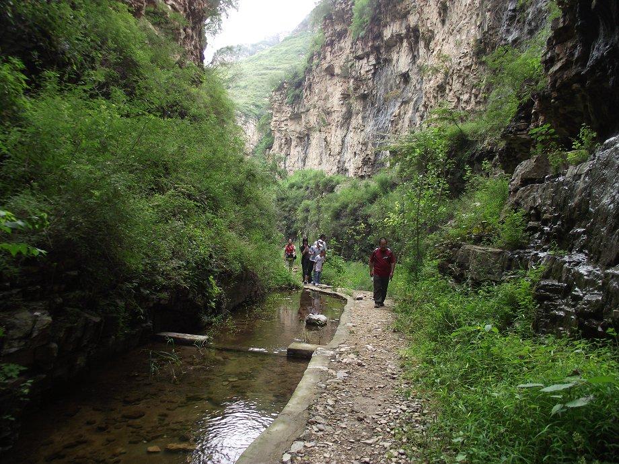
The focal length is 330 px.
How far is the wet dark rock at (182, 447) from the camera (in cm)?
335.4
